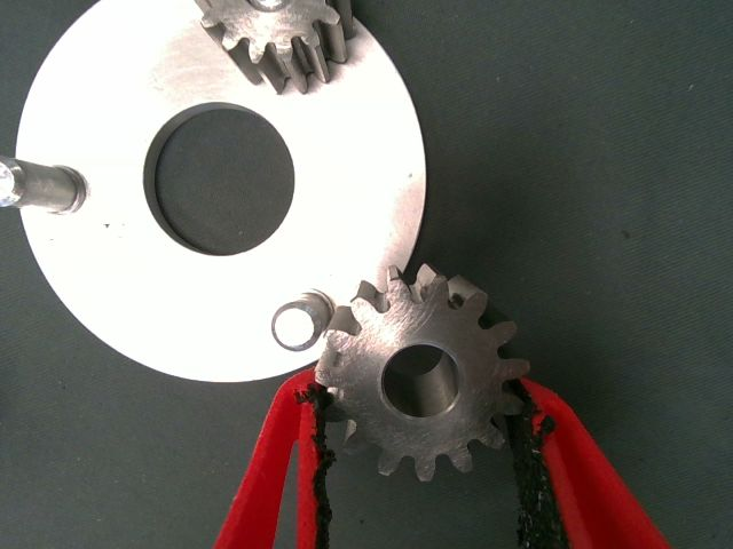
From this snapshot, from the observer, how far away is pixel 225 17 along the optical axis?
11.4cm

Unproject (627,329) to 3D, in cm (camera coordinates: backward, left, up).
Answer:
(-15.4, -8.8, -1.8)

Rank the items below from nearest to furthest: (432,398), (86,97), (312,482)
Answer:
(312,482)
(432,398)
(86,97)

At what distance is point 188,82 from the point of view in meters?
0.141

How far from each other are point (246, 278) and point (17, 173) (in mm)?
68

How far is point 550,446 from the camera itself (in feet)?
0.250

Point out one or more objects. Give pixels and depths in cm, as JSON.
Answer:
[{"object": "flat silver disc", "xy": [344, 136], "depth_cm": 14.2}]

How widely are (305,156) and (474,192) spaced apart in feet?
0.188

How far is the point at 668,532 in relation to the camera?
0.160 meters

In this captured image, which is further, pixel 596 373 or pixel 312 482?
pixel 596 373

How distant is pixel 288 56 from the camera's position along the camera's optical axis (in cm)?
11.7

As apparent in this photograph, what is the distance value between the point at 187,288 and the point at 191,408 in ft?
0.145

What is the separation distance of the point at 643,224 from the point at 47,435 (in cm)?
22.2

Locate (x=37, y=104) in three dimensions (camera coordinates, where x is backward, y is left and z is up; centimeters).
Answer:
(-14.1, 10.8, 5.6)

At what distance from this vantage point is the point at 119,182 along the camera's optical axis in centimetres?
14.4

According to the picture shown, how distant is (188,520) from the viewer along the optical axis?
0.161 m

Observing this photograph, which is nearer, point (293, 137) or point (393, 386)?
point (393, 386)

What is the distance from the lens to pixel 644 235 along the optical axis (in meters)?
0.151
